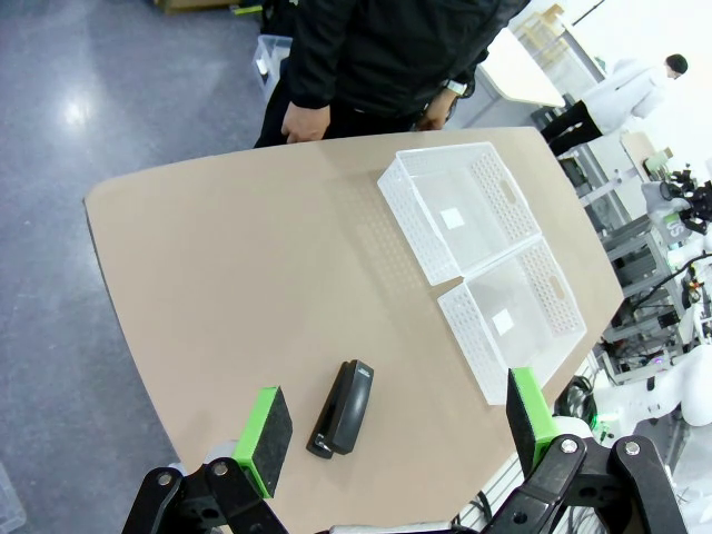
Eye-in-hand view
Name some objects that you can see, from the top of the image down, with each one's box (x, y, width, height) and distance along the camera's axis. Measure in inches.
wooden chair: [514, 3, 54, 65]; 113.0 in
clear plastic bin: [253, 34, 38, 67]; 67.5 in
wristwatch: [445, 80, 23, 17]; 32.5 in
clear plastic bin: [378, 142, 163, 143]; 28.9 in
clear plastic bin: [438, 238, 148, 167]; 28.7 in
black stapler: [307, 359, 67, 100]; 16.3 in

